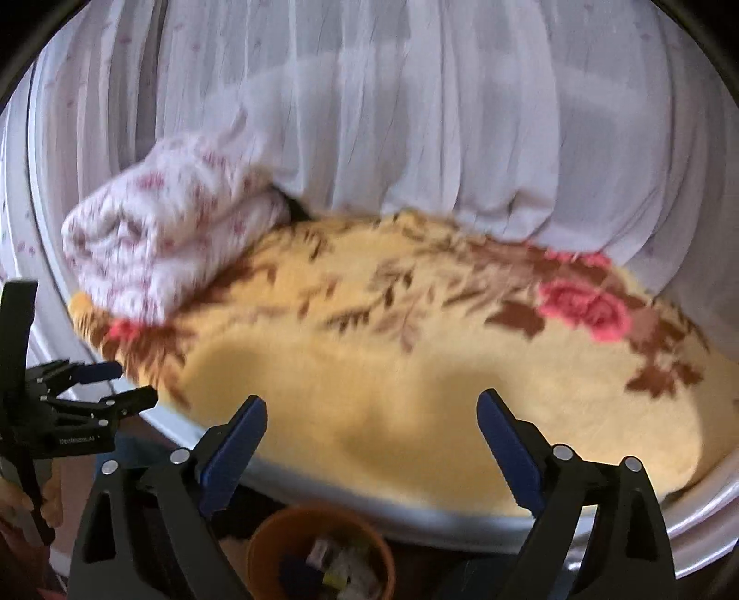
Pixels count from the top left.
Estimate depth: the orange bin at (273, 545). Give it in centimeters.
Roughly 37.2 centimeters from the viewpoint.
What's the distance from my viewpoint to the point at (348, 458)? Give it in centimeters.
Somewhere near 23.3 centimeters.
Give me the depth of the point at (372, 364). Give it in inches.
About 12.5 inches from the camera.
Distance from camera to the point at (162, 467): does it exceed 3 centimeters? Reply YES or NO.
YES
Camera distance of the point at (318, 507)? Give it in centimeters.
It's roughly 38.3 centimeters from the lens.
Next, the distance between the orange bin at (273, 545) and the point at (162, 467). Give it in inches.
Around 19.4 inches, point to point.
